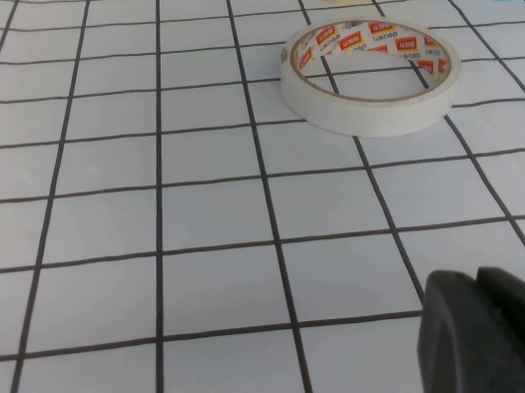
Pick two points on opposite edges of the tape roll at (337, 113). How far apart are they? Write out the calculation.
True size ≈ 9.3 cm
Edges: (280, 77), (459, 77)
Apparent size = 459 - 280 = 179 px
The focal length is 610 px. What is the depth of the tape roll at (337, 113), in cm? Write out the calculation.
Depth = focal length * true size / apparent size = 610 * 9.3 / 179 = 31.7 cm
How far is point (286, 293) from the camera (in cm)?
23.8
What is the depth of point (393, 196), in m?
0.28
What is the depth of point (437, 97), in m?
0.31
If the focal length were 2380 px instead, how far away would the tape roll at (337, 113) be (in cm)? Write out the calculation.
Depth = focal length * true size / apparent size = 2380 * 9.3 / 179 = 123.7 cm
